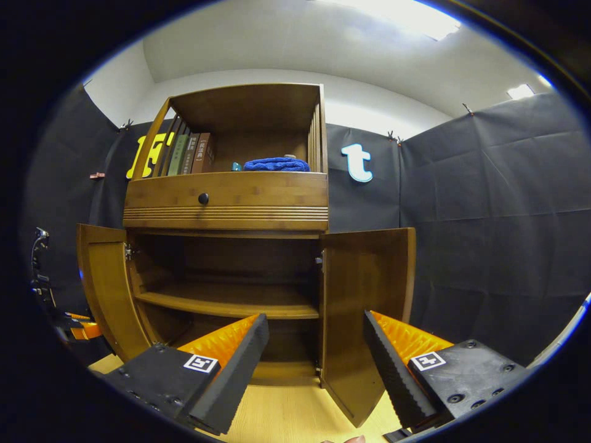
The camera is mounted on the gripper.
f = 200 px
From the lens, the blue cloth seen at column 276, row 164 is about 21.5 inches away.
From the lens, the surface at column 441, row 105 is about 61.5 inches away.
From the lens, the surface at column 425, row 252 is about 36.3 inches away.
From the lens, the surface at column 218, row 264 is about 33.2 inches away.
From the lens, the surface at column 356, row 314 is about 10.5 inches away.
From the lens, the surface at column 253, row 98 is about 24.2 inches away.
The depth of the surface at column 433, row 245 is 34.3 inches.
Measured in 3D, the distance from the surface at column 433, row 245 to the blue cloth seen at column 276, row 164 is 36.4 inches.
